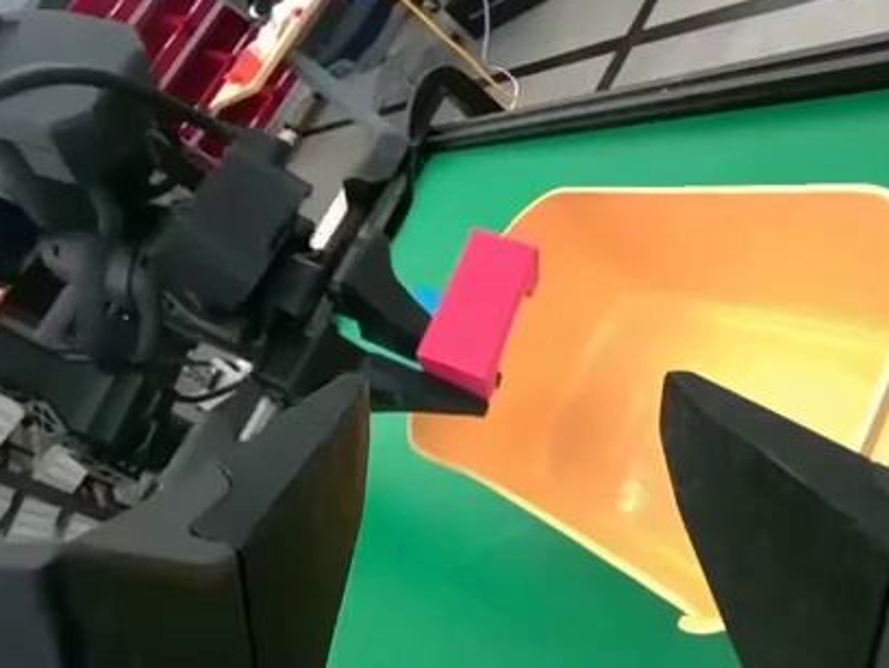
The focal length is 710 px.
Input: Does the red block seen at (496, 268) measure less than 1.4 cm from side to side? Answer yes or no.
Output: No
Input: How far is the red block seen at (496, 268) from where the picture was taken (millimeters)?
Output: 290
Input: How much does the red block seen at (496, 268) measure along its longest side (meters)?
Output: 0.063
